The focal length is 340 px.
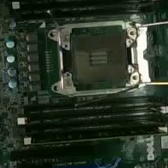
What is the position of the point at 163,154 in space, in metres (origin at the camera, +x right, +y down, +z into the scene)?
(0.083, 0.075, 0.385)

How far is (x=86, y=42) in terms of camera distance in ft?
1.177

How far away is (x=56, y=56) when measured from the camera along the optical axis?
353 millimetres

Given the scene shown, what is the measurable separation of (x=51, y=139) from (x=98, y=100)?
6.4 cm

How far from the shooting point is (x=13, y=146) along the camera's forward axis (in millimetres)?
349

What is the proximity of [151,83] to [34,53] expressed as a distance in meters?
0.124

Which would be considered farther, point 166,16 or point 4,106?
point 166,16

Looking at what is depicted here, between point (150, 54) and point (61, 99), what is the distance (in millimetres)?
104

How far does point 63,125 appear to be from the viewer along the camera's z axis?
0.357m

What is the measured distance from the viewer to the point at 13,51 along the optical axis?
0.343 m

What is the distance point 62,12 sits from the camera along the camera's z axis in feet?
1.153

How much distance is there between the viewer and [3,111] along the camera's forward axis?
0.345 m

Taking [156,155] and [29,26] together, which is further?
[156,155]

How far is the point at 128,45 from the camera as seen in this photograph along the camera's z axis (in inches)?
14.45

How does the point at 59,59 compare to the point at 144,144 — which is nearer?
the point at 59,59

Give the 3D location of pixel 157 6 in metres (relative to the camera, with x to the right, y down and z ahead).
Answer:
(0.075, -0.082, 0.371)

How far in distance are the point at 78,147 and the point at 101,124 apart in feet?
0.113
